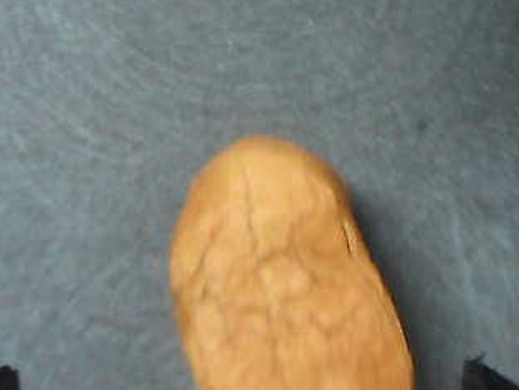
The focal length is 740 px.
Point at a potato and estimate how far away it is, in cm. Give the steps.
Pixel: (290, 329)
Edge pixels: (192, 366), (390, 301)
Size in pixels = √((390 - 192)² + (366 - 301)²) = 208 px
True size ≈ 4.6 cm
Distance = focal length · true size / size in pixels = 740 · 4.6 / 208 = 16.4 cm
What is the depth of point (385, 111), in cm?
22.2
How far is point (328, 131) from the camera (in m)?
0.221
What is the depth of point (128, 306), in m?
0.208
